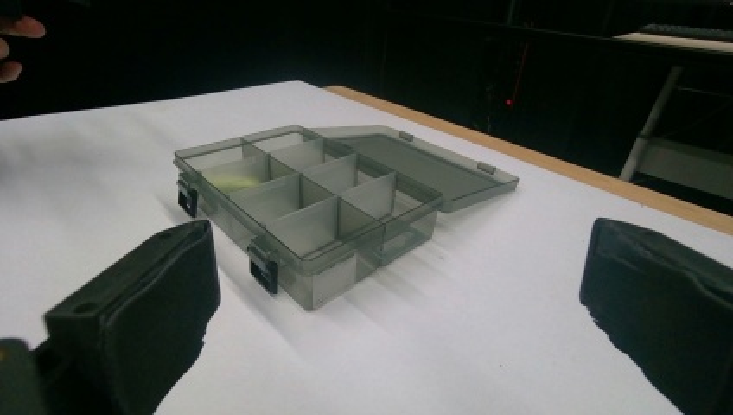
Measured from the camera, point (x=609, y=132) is 70.3 in away.
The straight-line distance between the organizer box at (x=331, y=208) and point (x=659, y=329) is 8.7 in.
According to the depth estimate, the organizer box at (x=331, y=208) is 10.8 in from the camera.
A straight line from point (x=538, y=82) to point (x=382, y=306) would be 76.5 in long.
